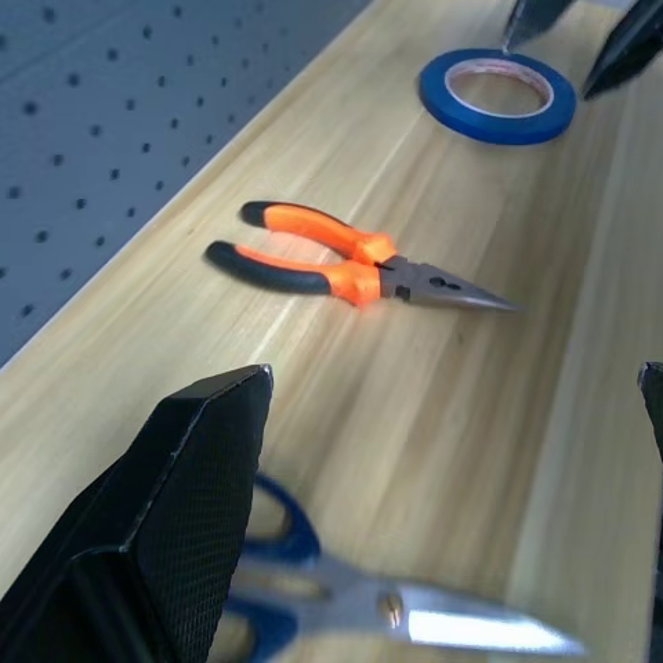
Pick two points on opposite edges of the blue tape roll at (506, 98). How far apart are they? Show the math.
True size ~ 11.1 cm
Endpoints: (420, 79), (572, 114)
Apparent size = sqrt((572 - 420)**2 + (114 - 79)**2) = 156 px
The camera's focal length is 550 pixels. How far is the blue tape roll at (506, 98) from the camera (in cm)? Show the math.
Depth = focal length * true size / apparent size = 550 * 11.1 / 156 = 39.1 cm
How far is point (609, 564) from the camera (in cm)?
21.1
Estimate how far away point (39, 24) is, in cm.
20.4
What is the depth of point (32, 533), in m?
0.200
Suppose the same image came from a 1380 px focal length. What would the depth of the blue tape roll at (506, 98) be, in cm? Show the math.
Depth = focal length * true size / apparent size = 1380 * 11.1 / 156 = 98.2 cm
